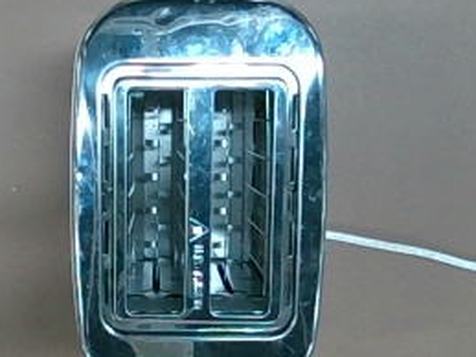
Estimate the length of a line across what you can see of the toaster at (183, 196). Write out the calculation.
Physical span ≈ 15.0 cm
Edges: (72, 196), (324, 196)
Apparent span = 324 - 72 = 252 px
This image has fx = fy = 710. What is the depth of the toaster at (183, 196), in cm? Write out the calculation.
Distance from the camera = focal length × physical span / apparent span = 710 × 15.0 / 252 = 42.3 cm
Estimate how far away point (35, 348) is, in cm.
62.0
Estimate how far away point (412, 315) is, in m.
0.607
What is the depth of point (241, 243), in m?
0.507
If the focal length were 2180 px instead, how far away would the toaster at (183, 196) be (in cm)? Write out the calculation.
Distance from the camera = focal length × physical span / apparent span = 2180 × 15.0 / 252 = 129.8 cm
